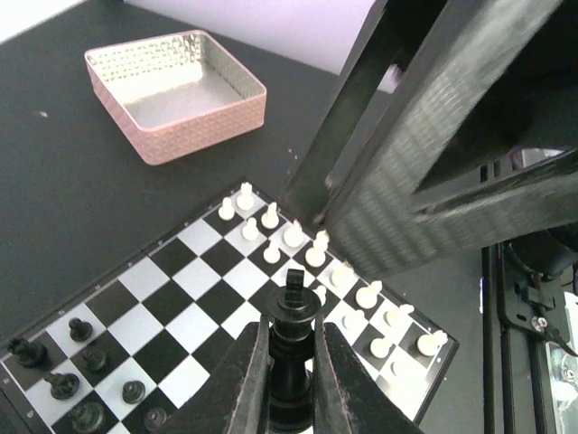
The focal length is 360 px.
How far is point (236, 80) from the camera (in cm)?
50.7
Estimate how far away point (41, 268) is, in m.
0.32
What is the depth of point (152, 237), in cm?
35.3
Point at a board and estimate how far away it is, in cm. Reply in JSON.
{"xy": [169, 311], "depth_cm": 29.8}
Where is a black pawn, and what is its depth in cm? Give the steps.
Pixel: (31, 354)
Edges: (7, 348), (45, 358)
Apparent span = sqrt((45 - 7)**2 + (358 - 348)**2) = 39 px
Real span ~ 2.9 cm
Distance from the camera = focal length * real span / apparent span = 360 * 2.9 / 39 = 26.8 cm
